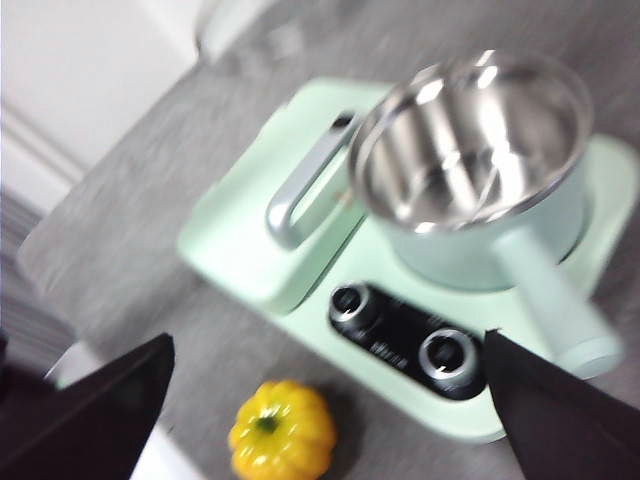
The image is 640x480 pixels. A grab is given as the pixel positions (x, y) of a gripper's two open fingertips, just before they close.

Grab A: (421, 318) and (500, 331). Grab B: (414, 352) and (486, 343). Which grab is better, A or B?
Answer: B

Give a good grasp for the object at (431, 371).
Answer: [[416, 360], [488, 368]]

